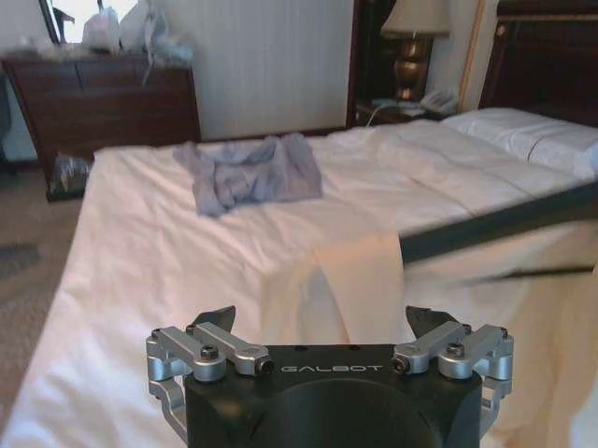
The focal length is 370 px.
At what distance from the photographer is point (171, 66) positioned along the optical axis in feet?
8.708

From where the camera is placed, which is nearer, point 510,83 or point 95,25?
point 510,83

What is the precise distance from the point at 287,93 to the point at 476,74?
1835 mm

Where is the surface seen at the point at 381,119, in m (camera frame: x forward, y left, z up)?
(2.322, -0.514, 0.699)

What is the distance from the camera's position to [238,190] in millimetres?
1067

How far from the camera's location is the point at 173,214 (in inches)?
41.26

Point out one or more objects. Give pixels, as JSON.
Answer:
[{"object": "cloth", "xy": [360, 275]}]

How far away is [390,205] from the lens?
3.621ft

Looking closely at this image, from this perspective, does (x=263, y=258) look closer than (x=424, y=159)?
Yes

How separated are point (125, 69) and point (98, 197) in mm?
1865

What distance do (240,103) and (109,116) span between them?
1.202 meters

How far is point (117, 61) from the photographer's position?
253.5 centimetres

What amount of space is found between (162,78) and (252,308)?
2.525 metres

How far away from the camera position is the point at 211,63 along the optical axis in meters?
3.218

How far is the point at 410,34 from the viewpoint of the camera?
2309 millimetres

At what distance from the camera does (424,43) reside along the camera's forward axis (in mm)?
2417

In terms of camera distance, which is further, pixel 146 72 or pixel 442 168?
pixel 146 72

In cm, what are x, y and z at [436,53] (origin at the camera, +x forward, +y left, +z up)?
(252.8, -94.4, 121.9)
